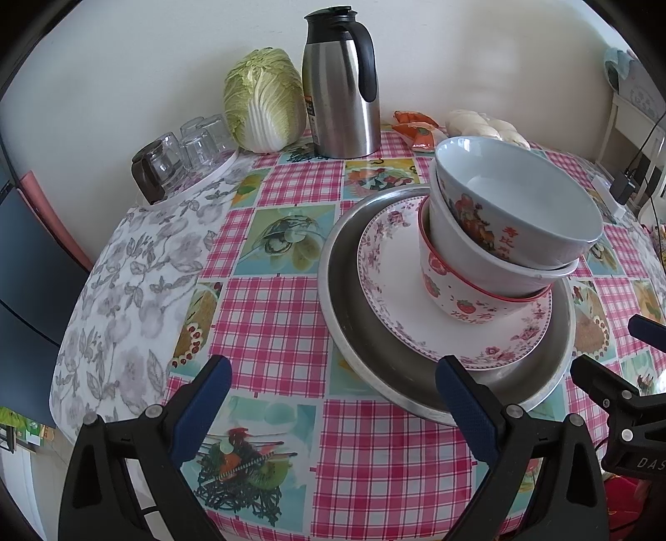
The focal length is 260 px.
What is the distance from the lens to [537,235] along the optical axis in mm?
80

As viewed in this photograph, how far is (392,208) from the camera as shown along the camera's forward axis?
231 mm

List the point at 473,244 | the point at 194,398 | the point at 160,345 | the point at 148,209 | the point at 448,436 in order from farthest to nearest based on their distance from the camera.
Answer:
the point at 148,209 → the point at 160,345 → the point at 448,436 → the point at 473,244 → the point at 194,398

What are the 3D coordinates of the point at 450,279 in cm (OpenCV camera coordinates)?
(7.1, -0.4, 14.2)

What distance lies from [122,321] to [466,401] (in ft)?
1.295

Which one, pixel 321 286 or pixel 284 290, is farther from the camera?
pixel 284 290

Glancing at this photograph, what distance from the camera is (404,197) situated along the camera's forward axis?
24.0 centimetres

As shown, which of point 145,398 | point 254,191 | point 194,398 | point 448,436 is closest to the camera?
point 194,398

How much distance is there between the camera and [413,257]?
0.230 metres

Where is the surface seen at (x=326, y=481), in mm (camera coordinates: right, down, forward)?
(-4, 148, 153)

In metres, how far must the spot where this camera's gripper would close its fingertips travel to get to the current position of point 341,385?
0.087

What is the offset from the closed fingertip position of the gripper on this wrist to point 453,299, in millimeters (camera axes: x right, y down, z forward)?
(80, -26, 25)

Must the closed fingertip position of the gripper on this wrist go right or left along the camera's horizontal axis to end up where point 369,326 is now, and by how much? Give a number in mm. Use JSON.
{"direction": "right", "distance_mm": 25}

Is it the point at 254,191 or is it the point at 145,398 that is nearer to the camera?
the point at 145,398

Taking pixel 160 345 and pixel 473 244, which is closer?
pixel 473 244

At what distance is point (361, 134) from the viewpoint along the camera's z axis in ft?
1.213

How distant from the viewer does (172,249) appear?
330 millimetres

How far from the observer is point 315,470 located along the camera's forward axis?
0.160 m

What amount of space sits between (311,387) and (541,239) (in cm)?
19.5

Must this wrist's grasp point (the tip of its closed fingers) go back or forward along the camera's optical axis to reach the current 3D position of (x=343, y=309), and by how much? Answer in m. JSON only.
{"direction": "forward", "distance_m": 0.044}

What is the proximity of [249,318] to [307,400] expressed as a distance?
103 millimetres

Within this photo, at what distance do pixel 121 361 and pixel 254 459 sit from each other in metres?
0.223

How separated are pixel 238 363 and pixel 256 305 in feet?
0.208

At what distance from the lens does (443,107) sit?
1.472 feet

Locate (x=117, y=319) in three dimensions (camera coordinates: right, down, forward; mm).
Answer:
(-313, 48, 272)

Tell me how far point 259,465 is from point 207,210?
1.215ft

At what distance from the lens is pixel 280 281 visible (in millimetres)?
270
